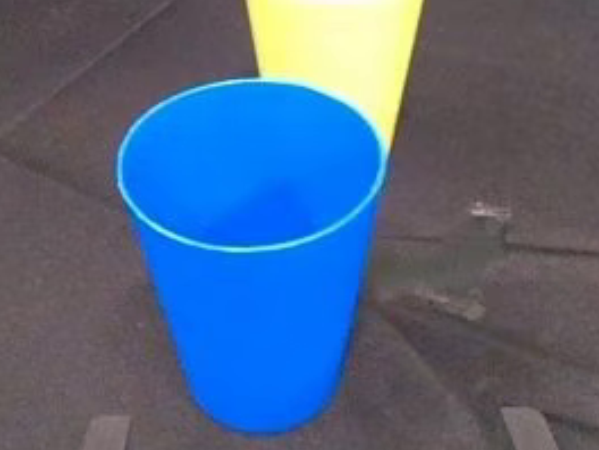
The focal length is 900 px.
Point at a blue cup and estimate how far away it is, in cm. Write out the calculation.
Location: (252, 180)
Opposite edges: (221, 83), (331, 396)
Span in the image = sqrt((331 - 221)^2 + (396 - 83)^2) = 332 px
Real span ≈ 9.1 cm
Distance = focal length * real span / span in the image = 900 * 9.1 / 332 = 24.7 cm
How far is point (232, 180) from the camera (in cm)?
25.1
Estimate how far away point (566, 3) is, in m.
0.422
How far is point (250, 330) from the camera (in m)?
0.209
